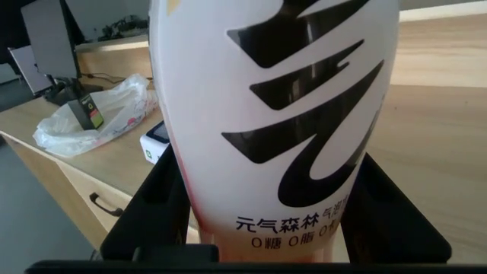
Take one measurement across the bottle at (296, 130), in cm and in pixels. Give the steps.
Actual size ≈ 5.5 cm
Edges: (168, 130), (371, 130)
Apparent size = 371 - 168 = 203 px
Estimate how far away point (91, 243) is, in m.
1.493
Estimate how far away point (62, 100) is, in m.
1.008
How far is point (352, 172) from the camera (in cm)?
7.4
